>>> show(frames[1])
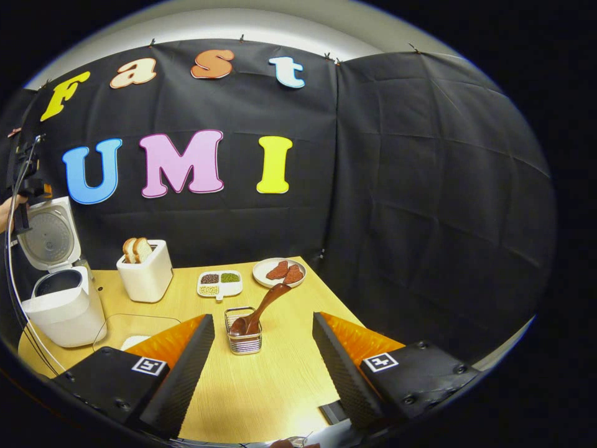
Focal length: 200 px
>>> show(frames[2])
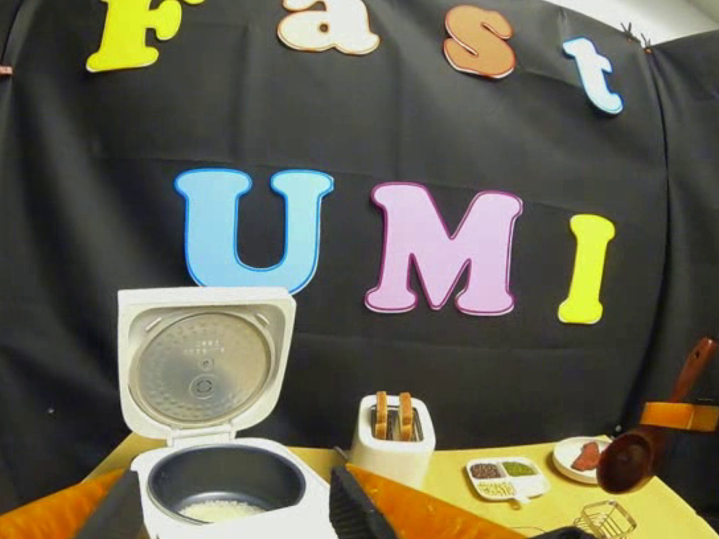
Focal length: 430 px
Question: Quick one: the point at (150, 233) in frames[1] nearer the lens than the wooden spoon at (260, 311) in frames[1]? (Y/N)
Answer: N

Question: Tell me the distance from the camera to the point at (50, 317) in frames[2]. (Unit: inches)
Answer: Approximately 30.3 in

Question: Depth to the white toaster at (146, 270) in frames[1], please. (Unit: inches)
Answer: Approximately 17.2 in

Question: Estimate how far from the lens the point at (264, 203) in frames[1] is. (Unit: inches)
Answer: Approximately 36.1 in

